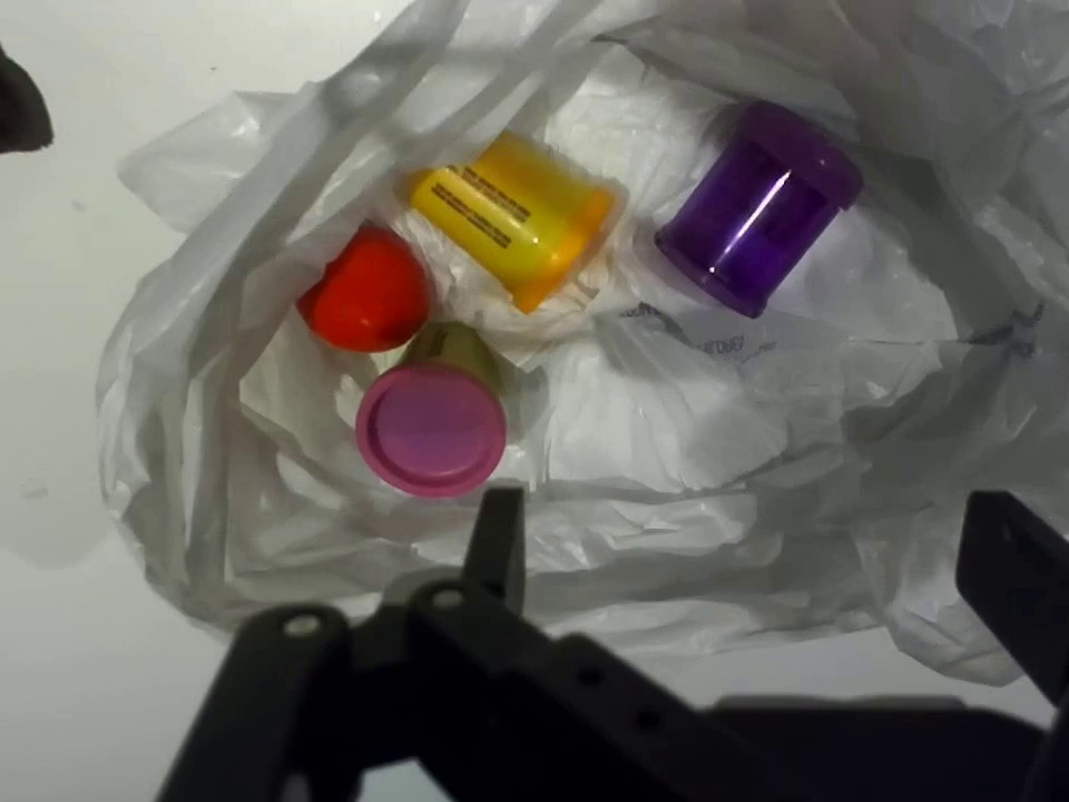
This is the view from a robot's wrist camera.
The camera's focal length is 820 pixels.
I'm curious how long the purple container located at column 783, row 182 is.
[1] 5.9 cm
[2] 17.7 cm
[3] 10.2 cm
1
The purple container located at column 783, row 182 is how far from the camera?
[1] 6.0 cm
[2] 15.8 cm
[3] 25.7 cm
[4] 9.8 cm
3
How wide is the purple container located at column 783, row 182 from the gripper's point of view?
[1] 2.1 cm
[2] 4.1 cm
2
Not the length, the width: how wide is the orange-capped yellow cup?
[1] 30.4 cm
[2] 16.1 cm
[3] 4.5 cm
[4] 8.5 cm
3
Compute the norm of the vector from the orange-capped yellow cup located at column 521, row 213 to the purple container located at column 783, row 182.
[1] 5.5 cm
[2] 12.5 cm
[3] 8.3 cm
3
